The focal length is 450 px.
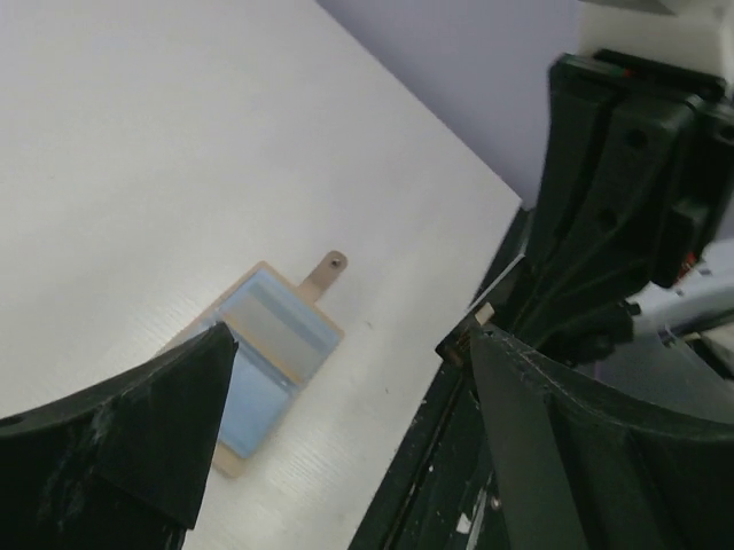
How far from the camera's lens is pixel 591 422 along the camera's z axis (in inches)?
2.76

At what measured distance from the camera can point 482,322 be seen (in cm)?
19.3

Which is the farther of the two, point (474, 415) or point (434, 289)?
point (434, 289)

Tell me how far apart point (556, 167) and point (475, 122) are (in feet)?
1.821

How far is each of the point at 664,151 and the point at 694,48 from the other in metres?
0.037

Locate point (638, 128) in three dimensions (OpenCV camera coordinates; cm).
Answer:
(9.0, -5.1, 14.9)

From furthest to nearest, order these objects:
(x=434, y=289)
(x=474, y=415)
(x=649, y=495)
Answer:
(x=434, y=289)
(x=474, y=415)
(x=649, y=495)

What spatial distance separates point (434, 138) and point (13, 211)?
0.502 meters

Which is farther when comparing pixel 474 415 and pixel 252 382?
pixel 474 415

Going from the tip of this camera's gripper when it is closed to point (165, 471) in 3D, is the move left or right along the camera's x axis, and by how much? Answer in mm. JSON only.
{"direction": "left", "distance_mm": 40}

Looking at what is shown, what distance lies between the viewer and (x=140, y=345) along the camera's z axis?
32.6 centimetres

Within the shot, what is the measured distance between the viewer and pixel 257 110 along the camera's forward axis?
491mm

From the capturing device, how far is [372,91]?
2.032 ft

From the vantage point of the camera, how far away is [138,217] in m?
0.369

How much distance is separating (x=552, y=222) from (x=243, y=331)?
0.263 metres

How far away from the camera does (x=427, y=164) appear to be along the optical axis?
1.994 feet

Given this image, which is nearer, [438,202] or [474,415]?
[474,415]

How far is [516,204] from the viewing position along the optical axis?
2.236 ft

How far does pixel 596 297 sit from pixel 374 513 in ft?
0.864

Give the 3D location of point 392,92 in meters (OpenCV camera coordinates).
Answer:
(0.033, -0.272, 0.645)

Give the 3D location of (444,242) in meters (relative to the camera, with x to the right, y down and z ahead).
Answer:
(0.091, -0.047, 0.553)

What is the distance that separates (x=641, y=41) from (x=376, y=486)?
34.5cm

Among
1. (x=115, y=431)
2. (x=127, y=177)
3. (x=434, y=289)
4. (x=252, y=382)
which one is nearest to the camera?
(x=115, y=431)

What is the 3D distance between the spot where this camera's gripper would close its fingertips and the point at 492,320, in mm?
76

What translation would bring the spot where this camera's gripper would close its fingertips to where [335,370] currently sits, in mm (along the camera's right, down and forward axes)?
(-24, 61, 250)

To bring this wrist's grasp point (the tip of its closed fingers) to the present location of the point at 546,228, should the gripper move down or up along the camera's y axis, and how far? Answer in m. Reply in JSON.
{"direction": "up", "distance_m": 0.041}

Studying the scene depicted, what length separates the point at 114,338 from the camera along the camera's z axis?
319mm
